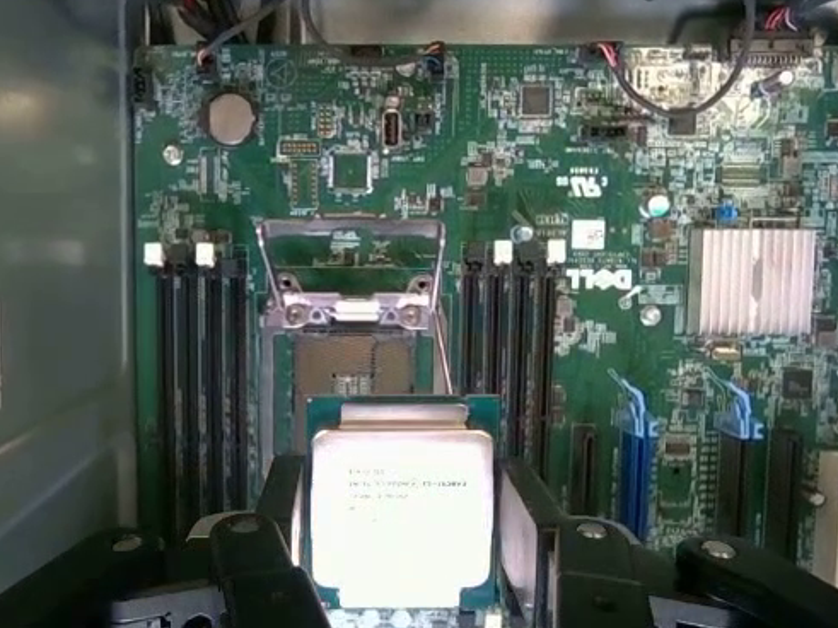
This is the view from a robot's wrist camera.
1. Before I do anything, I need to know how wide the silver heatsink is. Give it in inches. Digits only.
1.8
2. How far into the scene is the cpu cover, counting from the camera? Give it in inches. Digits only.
10.8
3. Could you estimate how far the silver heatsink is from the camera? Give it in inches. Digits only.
10.1
